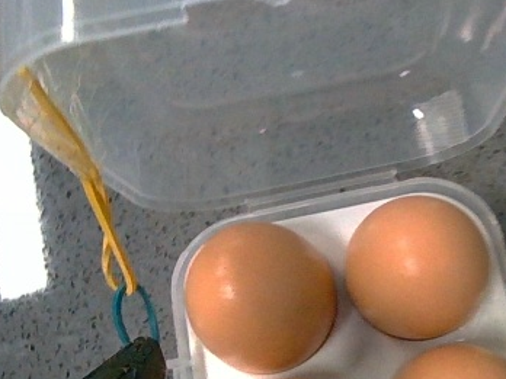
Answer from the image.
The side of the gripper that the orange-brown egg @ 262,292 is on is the left.
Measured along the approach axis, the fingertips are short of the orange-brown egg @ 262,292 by 42 mm.
